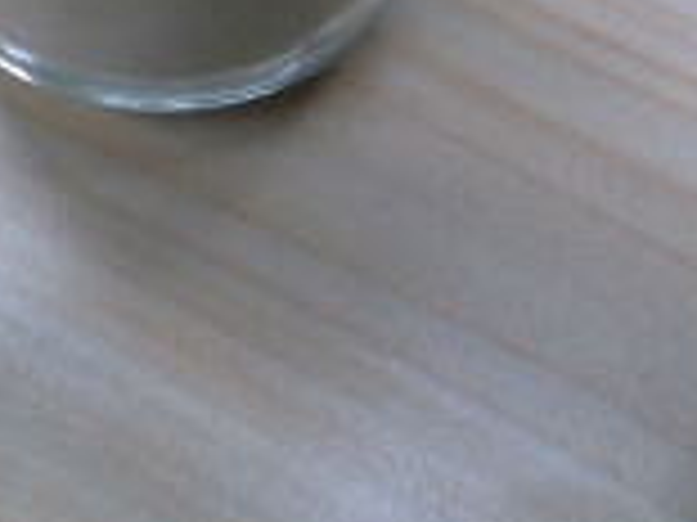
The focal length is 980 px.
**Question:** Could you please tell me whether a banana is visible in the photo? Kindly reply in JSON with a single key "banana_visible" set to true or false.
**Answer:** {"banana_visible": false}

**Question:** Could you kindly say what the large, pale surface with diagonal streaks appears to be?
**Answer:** It appears to be a tabletop or similar flat surface with a wood-grain pattern.

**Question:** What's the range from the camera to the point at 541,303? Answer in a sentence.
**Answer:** The point at 541,303 appears at a camera distance of 5.2 inches.

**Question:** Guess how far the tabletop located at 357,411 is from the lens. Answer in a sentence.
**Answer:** Looking through the camera, the tabletop located at 357,411 is about 4.8 inches away.

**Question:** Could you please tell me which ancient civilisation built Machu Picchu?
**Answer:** The Inca

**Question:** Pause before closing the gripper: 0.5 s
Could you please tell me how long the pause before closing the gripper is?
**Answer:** The pause before closing the gripper is 0.5 s.

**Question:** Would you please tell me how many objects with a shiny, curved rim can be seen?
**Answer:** Just one

